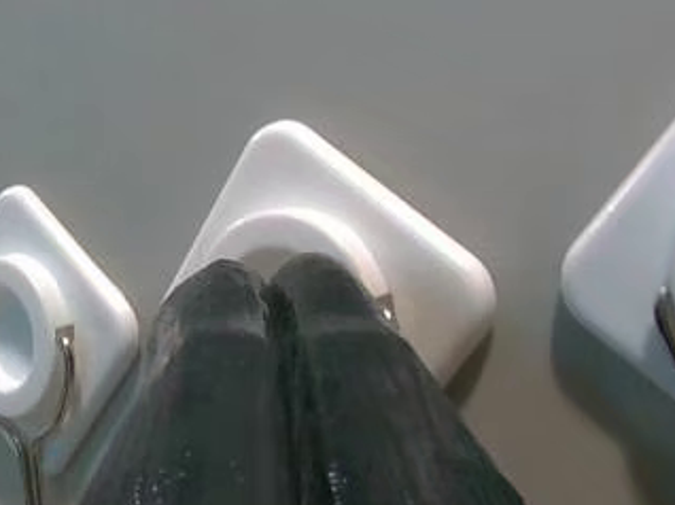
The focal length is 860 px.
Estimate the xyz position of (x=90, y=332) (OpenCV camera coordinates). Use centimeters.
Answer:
(-4.2, 1.3, 14.2)

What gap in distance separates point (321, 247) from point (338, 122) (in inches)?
0.70

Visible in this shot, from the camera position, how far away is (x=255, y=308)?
90mm

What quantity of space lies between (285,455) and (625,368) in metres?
0.051

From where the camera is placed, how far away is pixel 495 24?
10.6 centimetres

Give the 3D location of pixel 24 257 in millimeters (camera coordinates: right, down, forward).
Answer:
(-56, 1, 148)

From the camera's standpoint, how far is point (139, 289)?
13.9 cm

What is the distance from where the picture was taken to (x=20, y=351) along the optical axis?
0.150 metres

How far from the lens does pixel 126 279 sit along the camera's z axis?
5.52 inches

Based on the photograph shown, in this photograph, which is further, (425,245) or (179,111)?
(179,111)

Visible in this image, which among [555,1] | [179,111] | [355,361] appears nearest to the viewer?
[355,361]

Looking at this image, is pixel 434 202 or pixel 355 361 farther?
pixel 434 202

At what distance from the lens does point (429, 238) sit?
0.108 metres

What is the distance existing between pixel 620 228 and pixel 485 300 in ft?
0.059

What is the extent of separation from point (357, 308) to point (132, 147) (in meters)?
0.061

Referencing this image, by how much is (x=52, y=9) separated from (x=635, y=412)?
111mm

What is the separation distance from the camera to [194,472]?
2.39 inches

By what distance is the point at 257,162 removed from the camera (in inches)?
4.74

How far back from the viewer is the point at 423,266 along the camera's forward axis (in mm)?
108

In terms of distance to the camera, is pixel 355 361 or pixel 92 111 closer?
pixel 355 361

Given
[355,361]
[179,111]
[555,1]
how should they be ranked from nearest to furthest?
[355,361] < [555,1] < [179,111]

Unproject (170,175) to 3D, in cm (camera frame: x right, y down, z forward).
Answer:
(-2.6, -1.2, 13.3)

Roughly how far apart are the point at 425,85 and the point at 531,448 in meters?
0.046
